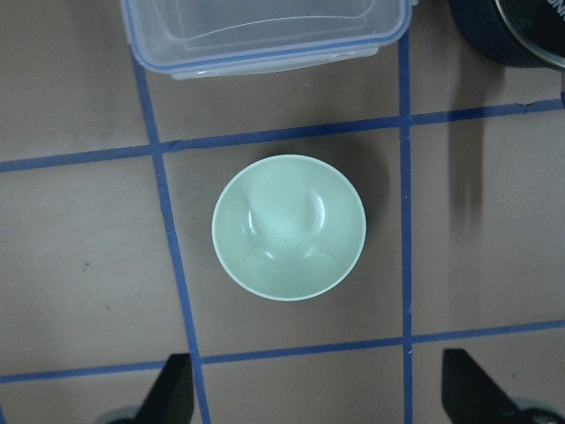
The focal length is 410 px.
<question>What's the distance to the spot at (509,294) from the camera position? Measure in inches. Number only.</question>
<answer>17</answer>
<question>Compute the depth of the spot at (208,26) in camera coordinates. Measure in inches. Number only.</question>
<answer>13</answer>
<question>If I'm looking through this camera, how far away is the spot at (464,217)? Measure in inches. Number only.</question>
<answer>16</answer>
